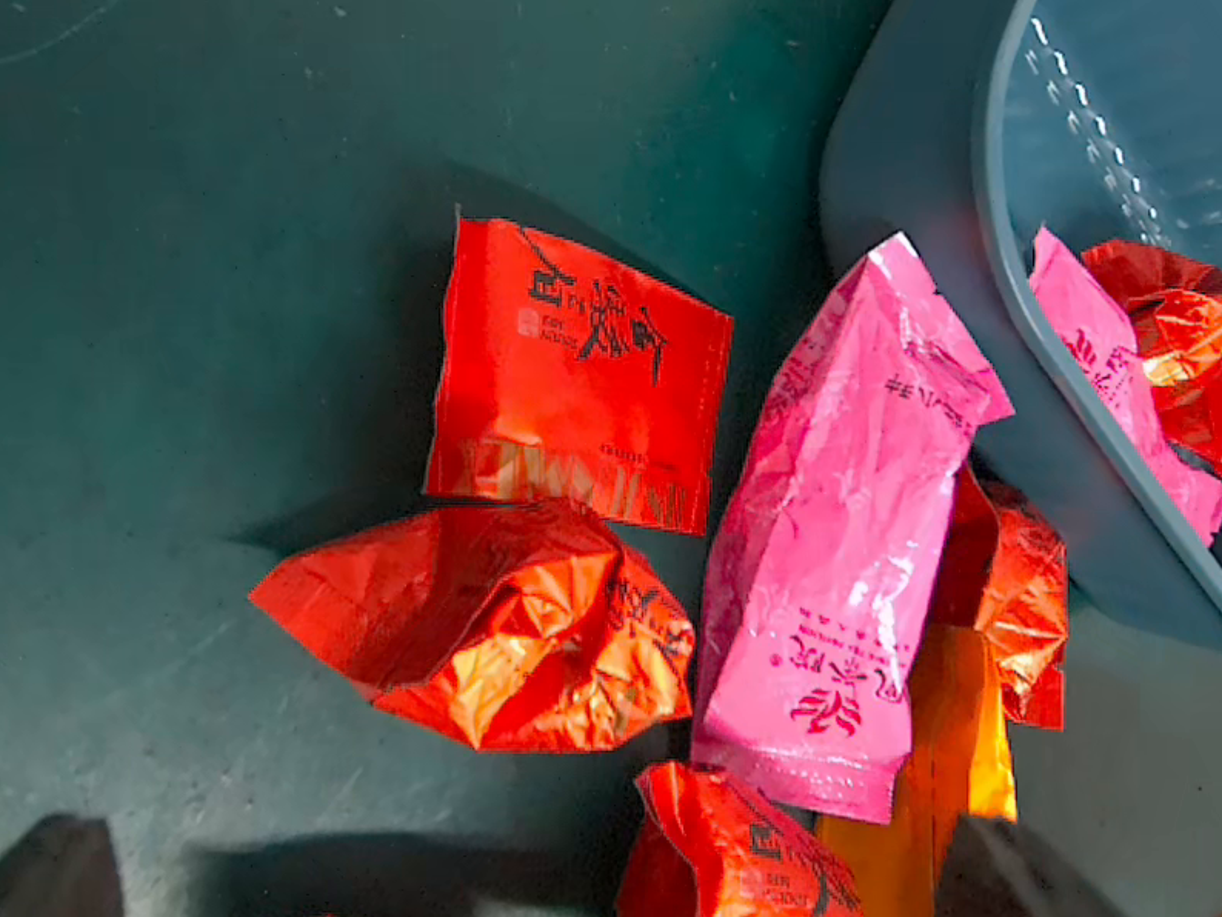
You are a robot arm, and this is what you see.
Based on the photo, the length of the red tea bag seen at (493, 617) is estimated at 8 cm.
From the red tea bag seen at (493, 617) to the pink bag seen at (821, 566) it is 9 cm.
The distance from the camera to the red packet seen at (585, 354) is 23 cm.
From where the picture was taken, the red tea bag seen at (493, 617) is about 18 cm away.
